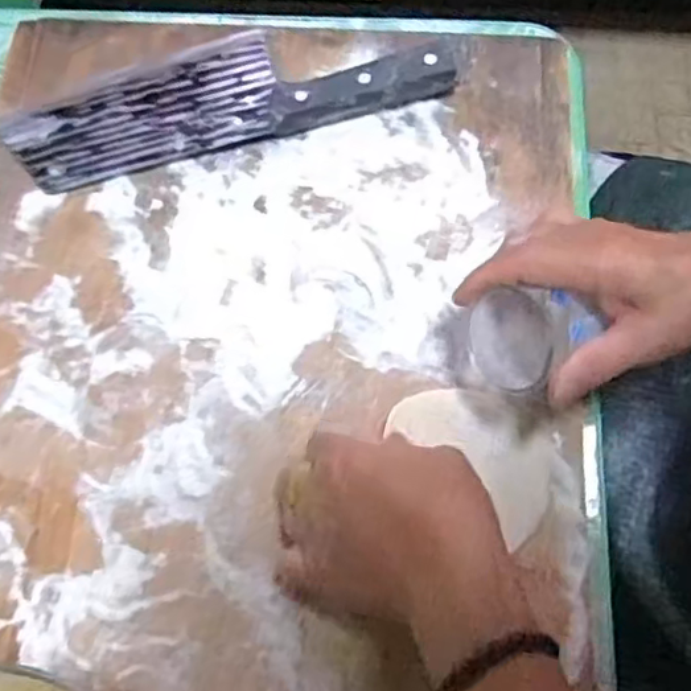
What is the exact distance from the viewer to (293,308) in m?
0.454

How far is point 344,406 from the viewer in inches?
17.14

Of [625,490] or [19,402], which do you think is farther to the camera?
[625,490]

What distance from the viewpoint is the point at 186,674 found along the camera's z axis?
1.322ft

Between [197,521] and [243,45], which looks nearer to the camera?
[197,521]

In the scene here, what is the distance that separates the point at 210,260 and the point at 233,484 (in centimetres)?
12.7

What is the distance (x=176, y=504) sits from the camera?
0.427 m

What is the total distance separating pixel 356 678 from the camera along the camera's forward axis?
0.398 meters

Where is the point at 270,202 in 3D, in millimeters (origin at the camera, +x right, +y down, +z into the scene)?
(-44, -85, 472)

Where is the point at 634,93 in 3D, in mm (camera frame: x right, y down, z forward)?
(404, -352, 1055)

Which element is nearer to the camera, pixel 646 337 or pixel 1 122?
pixel 646 337

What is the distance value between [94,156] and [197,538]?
9.25 inches

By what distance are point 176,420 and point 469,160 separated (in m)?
0.227

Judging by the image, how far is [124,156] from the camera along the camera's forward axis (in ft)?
1.597

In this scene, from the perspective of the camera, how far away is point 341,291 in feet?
1.489

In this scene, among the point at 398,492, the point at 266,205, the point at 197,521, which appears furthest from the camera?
the point at 266,205

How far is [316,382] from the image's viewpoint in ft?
1.446

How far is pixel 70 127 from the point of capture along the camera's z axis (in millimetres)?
495

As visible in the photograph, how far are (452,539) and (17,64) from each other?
40.8cm

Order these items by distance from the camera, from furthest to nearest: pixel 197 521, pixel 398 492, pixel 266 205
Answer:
pixel 266 205
pixel 197 521
pixel 398 492

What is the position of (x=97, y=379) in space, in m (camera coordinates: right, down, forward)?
(-0.134, 0.017, 0.452)

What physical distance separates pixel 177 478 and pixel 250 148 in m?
0.197

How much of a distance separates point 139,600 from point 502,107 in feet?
1.125
